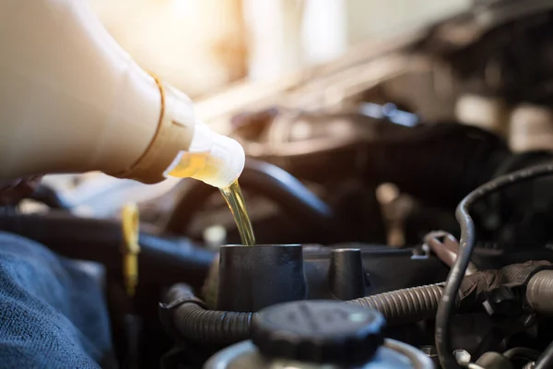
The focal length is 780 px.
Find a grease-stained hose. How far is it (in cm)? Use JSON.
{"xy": [238, 325], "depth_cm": 48.1}
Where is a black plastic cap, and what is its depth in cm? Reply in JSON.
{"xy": [319, 332], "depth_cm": 37.5}
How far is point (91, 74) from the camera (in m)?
0.468
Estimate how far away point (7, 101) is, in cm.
44.4
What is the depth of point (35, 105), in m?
0.452
